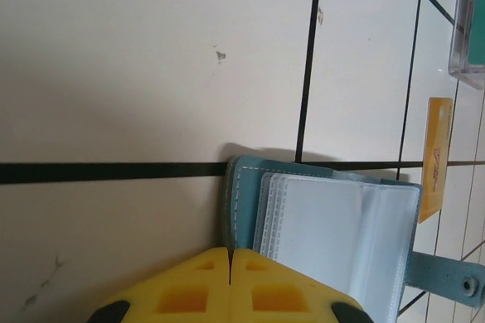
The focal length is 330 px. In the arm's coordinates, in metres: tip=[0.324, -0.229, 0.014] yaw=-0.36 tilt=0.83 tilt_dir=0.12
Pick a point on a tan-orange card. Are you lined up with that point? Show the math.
Tan-orange card: at (439, 109)
Going straight down, the gripper lands at: (217, 259)
Error right in the image ~ 0.202 m
Error up in the image ~ 0.045 m
Image right, in the arm's axes = (cos(yaw), sin(yaw)) = (cos(-0.36), sin(-0.36)) = (0.936, -0.352)
Image up, in the arm's axes = (-sin(yaw), cos(yaw)) = (0.352, 0.936)
Move = error right * image right + error up * image up = 0.202 * (0.936, -0.352) + 0.045 * (0.352, 0.936) = (0.205, -0.029) m
Target = tip + move = (0.324, -0.229) + (0.205, -0.029) = (0.529, -0.258) m
Distance to move = sqrt(0.205**2 + (-0.029)**2) = 0.207 m
Lined up (within 0.02 m)? 0.207 >= 0.02, so no
